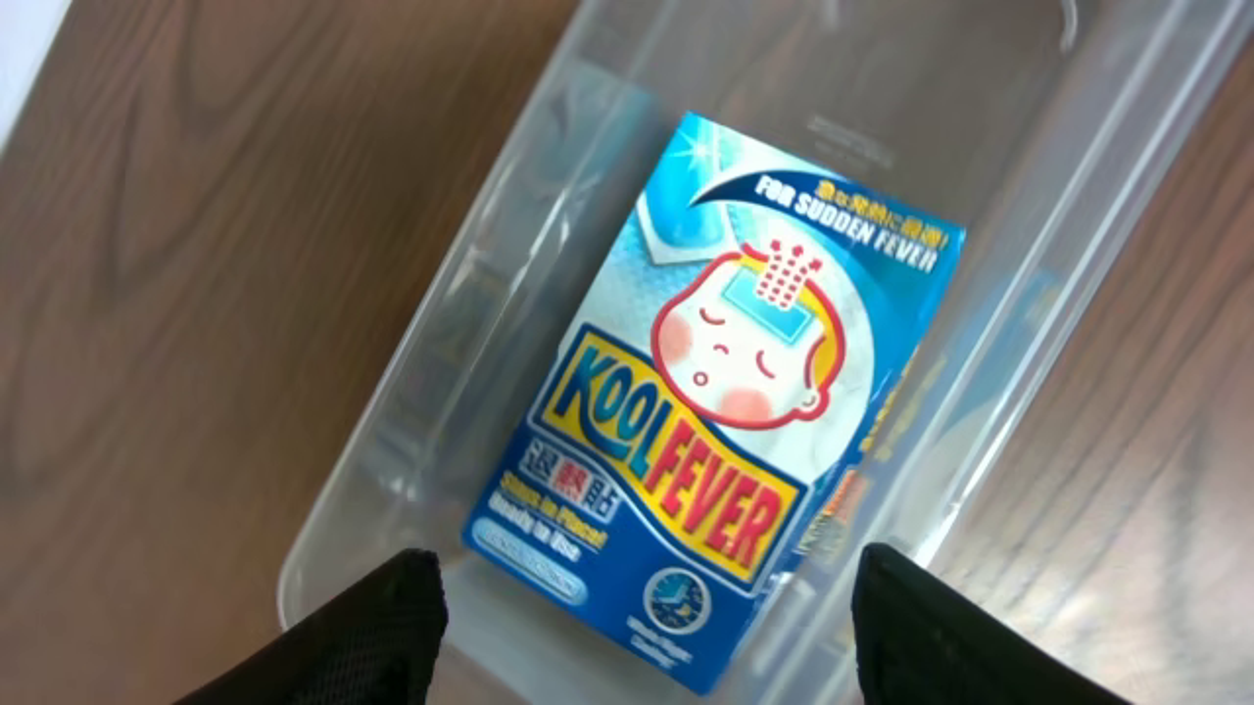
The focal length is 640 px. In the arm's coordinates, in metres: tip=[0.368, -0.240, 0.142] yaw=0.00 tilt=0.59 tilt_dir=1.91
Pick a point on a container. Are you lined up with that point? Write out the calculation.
Container: pixel (1004, 110)
Where the gripper would land: (705, 493)
Gap right in the image ≈ 0.103 m
Gap up in the image ≈ 0.134 m
Image right, in the arm's axes = (cos(yaw), sin(yaw)) = (cos(0.00), sin(0.00)) = (1.000, 0.000)
Image up, in the arm's axes = (-sin(yaw), cos(yaw)) = (0.000, 1.000)
Move = gap right × image right + gap up × image up = 0.103 × (1.000, 0.000) + 0.134 × (0.000, 1.000) = (0.103, 0.134) m
Goal = tip + move = (0.368, -0.240) + (0.103, 0.134) = (0.471, -0.106) m
Length of the move = √(0.103² + 0.134²) = 0.169 m
Lined up (within 0.02 m)? 0.169 ≥ 0.02, so no
